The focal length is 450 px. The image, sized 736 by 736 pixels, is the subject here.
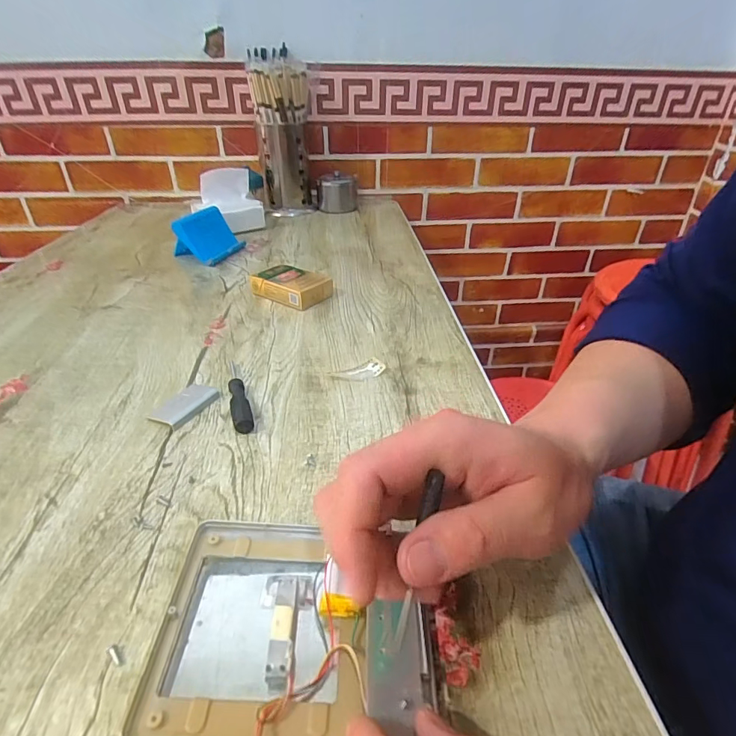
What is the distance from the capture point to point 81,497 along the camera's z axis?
29.0cm

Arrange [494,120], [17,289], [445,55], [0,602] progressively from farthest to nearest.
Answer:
[445,55] → [494,120] → [17,289] → [0,602]

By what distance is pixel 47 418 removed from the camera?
1.170 ft

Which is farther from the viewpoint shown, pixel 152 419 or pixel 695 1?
pixel 695 1

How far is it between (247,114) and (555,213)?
0.727 metres

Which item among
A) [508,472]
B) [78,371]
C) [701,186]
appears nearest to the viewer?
[508,472]

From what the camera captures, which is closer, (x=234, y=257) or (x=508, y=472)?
(x=508, y=472)

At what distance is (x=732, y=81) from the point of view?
0.944m

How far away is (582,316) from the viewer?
1.092m

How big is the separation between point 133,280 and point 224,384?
0.301m

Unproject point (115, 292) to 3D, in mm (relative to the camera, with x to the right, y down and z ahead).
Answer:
(-319, -96, 567)

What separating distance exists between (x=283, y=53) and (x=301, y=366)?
2.169ft

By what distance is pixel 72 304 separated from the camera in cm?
53.2

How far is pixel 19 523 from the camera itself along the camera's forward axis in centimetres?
27.2

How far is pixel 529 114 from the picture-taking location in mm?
951

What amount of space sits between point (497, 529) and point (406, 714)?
86 millimetres

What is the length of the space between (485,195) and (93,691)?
3.529ft

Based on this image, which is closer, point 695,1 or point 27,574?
point 27,574

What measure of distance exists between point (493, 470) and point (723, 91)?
122.4 cm

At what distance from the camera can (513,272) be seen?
116.3 cm

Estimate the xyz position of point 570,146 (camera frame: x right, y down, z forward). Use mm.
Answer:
(449, -492, 996)

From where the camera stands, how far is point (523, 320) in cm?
124.4

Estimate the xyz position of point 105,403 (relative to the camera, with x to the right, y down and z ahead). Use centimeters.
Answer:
(-21.7, 2.9, 37.2)
